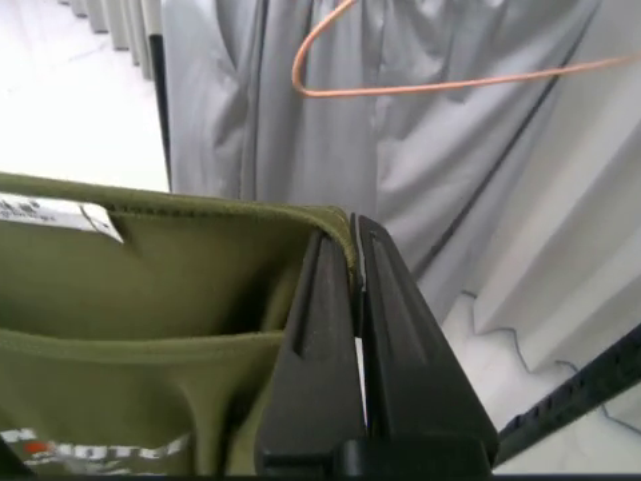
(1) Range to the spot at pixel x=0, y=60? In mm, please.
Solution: ~1876 millimetres
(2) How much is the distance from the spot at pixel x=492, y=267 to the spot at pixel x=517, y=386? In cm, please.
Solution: ~33.0 centimetres
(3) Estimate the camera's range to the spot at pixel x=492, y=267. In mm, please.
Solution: ~1237 millimetres
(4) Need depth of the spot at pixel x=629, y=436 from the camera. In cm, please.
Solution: ~114.7 centimetres
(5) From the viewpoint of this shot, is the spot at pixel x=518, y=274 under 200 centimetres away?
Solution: Yes
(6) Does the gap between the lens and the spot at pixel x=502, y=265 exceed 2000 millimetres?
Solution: No
